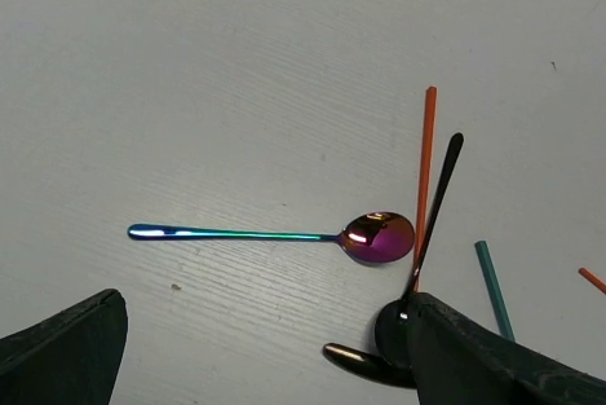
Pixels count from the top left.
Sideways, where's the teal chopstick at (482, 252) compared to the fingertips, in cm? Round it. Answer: right by 17 centimetres
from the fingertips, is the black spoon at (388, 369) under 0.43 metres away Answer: yes
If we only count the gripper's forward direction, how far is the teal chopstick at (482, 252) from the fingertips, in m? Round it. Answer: 0.18 metres
